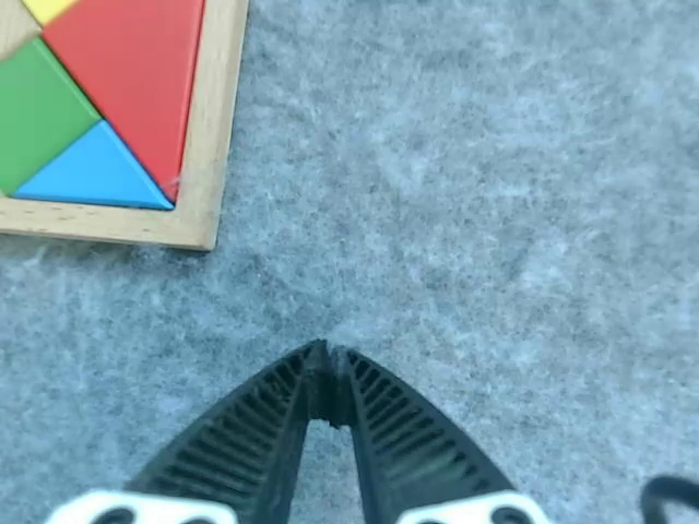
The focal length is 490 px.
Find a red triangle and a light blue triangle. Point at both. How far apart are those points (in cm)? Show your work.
Red triangle: at (131, 78), depth ≈ 14.1 cm
Light blue triangle: at (98, 169), depth ≈ 13.7 cm
Offset in the image plane ≈ 2.8 cm
Depth offset = 14.1 − 13.7 = 0.4 cm
Straight-line distance = √(offset in the image plane² + depth offset²) = √(2.8² + 0.4²) = 2.8 cm
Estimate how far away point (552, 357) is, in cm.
13.1
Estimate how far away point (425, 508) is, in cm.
7.7
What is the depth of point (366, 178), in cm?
14.1
